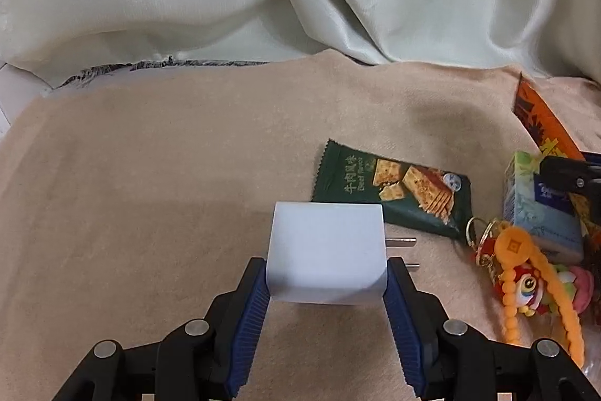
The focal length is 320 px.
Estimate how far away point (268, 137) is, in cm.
22.1
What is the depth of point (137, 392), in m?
0.060
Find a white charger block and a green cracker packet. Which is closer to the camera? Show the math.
White charger block: at (327, 255), depth: about 11.6 cm
Green cracker packet: at (423, 198), depth: about 17.4 cm
Depths: 11.6 < 17.4
Closer to the camera: white charger block
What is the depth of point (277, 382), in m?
0.122
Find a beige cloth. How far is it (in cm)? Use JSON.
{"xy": [116, 208], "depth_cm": 17.7}
